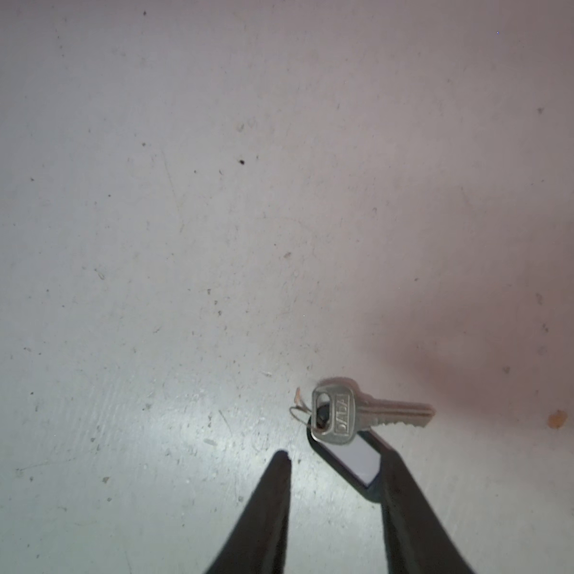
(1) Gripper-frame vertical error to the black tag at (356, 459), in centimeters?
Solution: The TCP, moving up or down in the end effector's frame to center on the black tag at (356, 459), needs to go 4.3 centimeters down.
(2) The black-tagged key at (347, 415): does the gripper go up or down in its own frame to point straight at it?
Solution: To aim directly at the black-tagged key at (347, 415), the end effector must shift, in its own frame, down.
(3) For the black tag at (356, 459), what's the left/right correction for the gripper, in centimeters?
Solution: Estimate: 1.3 centimeters right.
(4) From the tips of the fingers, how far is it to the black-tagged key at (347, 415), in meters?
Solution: The fingertips are 0.051 meters from the black-tagged key at (347, 415).
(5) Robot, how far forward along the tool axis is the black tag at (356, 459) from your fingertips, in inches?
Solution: Around 1.4 inches forward.
